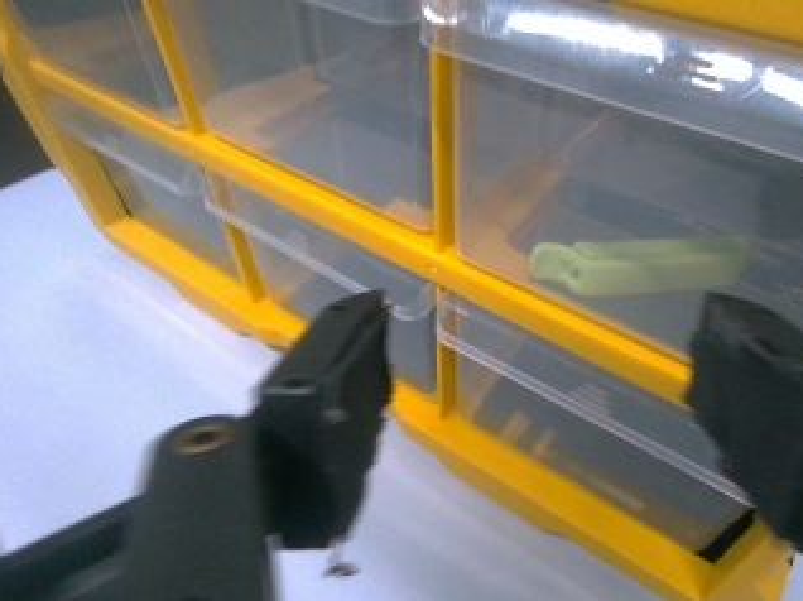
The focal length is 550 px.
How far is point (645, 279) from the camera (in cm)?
14.0
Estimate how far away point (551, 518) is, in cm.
22.1
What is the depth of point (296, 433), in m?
0.069
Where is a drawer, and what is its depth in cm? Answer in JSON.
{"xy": [597, 453], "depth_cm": 19.8}
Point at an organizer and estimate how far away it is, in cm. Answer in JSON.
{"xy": [306, 261], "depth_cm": 20.9}
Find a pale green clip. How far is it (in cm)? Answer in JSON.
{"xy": [675, 263], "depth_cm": 13.2}
